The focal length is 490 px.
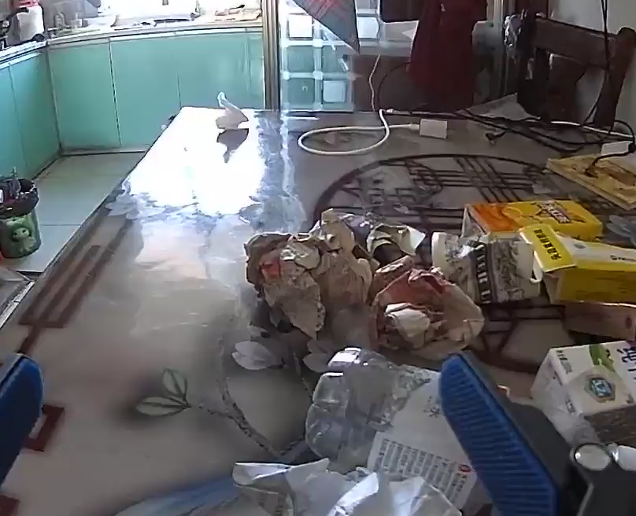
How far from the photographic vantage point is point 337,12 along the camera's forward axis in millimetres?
1123

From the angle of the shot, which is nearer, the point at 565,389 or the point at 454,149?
the point at 565,389

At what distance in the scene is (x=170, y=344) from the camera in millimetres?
317

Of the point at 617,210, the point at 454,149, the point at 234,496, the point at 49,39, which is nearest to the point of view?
the point at 234,496

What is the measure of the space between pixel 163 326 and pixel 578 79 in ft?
3.46

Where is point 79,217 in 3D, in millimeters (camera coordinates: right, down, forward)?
(-1094, -178, 2044)

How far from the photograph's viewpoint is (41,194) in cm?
225.0

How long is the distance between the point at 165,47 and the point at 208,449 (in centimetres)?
269.2

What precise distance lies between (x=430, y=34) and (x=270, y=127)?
64.0 centimetres

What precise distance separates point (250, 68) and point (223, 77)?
0.17m

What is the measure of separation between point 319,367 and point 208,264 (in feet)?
0.49

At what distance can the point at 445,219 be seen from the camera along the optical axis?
487 millimetres

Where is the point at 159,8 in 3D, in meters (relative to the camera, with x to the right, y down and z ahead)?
(-0.960, -1.570, 2.636)

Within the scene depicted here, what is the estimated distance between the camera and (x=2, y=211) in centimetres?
159.3

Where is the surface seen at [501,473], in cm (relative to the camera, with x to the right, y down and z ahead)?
(3.8, 4.4, 8.6)

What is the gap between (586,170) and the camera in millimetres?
600

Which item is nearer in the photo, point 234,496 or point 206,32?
point 234,496

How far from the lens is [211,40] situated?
2.47m

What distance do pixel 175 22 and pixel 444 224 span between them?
100.93 inches

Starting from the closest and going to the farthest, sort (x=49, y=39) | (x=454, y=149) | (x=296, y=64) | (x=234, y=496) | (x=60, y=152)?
1. (x=234, y=496)
2. (x=454, y=149)
3. (x=296, y=64)
4. (x=49, y=39)
5. (x=60, y=152)

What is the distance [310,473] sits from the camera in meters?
0.19

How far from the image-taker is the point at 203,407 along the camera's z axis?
10.71 inches

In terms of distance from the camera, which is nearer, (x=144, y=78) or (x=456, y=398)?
(x=456, y=398)
